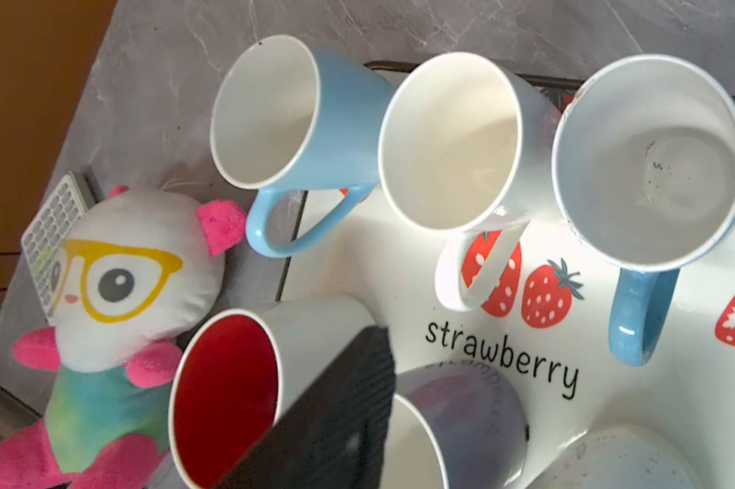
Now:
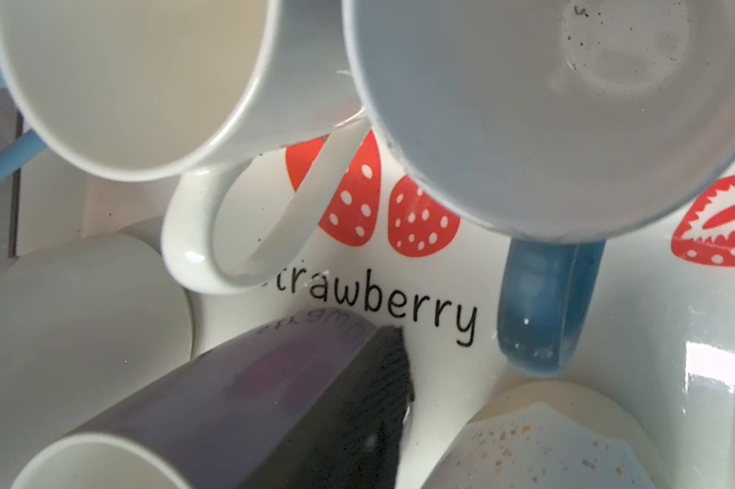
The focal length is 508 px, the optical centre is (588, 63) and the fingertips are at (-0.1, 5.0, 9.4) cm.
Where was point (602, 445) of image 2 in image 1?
[662, 456]
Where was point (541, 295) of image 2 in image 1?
[633, 315]
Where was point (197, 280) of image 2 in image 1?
[453, 300]
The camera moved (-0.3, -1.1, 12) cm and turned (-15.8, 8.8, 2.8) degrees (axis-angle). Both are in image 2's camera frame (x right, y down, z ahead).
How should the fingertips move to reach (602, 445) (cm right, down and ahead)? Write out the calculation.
In image 1: (662, 456)
Lens distortion: small
With the camera's turn undone = (662, 456) rotated by (15.8, -8.8, -2.8) degrees = (591, 263)
Parallax in y = 263 - 445 = -182 px
Pixels from centre = 263 - 63 = 200 px
Depth = (focal length * move down - pixels from centre * move ahead) / parallax = (508 * (-1.1) - 200 * 12) / (-182) = (-558.8 - 2400) / (-182) = -2958.8 / (-182) = 16.3 cm
Right of the camera ~ 0.5 cm
Down from the camera ~ 11.5 cm
From the fingertips = (right, down, depth) - fingertips = (0.5, 11.5, 16.3) - (-0.1, 5.0, 9.4) = (0.6, 6.5, 6.9) cm
Would the fingertips close on that exact spot? no
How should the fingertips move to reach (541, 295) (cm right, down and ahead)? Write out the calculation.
In image 1: (633, 315)
Lens distortion: small, but non-square pixels can throw off triangulation
Estimated depth ~ 10.6 cm
Right of the camera ~ -1.0 cm
Down from the camera ~ 4.5 cm
From the fingertips = (right, down, depth) - fingertips = (-1.0, 4.5, 10.6) - (-0.1, 5.0, 9.4) = (-0.9, -0.5, 1.2) cm
Would the fingertips close on that exact spot? maybe
